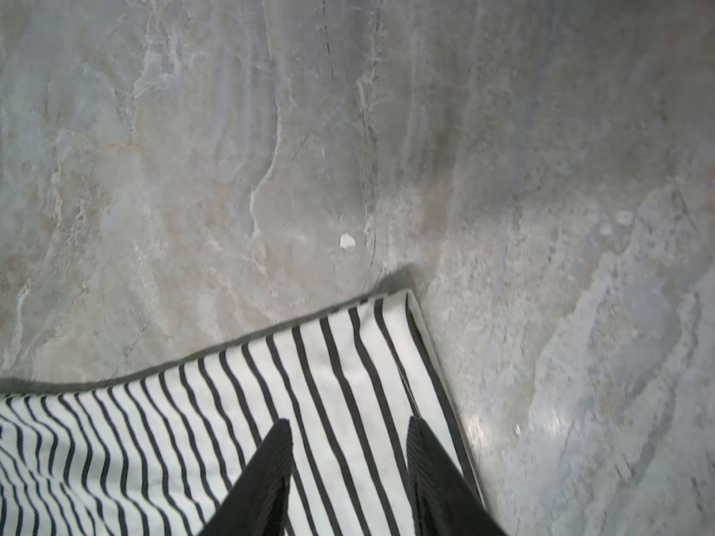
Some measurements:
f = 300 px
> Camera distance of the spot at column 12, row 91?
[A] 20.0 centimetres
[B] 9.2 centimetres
[A]
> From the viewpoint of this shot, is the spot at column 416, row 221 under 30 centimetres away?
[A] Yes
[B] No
[A]
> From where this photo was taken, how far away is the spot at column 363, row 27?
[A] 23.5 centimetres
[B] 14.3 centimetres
[B]
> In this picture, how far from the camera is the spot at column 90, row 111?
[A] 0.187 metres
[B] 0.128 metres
[A]
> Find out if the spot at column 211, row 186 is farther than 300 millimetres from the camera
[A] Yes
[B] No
[B]
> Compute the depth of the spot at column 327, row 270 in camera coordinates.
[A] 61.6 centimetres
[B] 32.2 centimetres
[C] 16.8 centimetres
[C]
